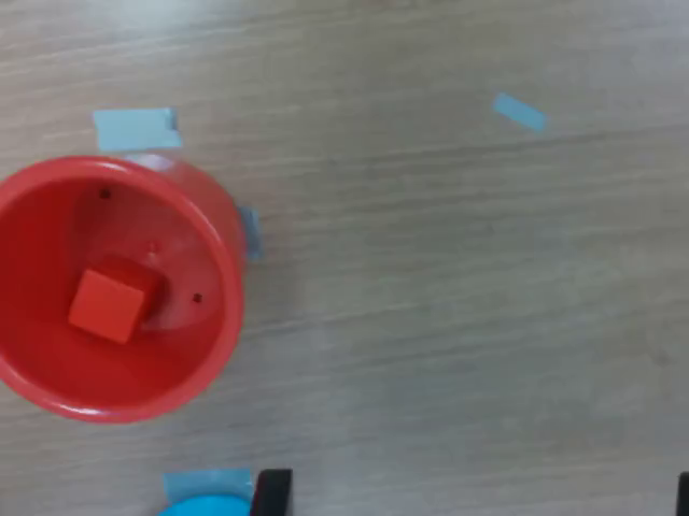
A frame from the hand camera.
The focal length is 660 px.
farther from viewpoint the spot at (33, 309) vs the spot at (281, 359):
The spot at (281, 359).
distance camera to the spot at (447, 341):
30.9 centimetres.
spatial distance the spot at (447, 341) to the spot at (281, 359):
7.9 centimetres.
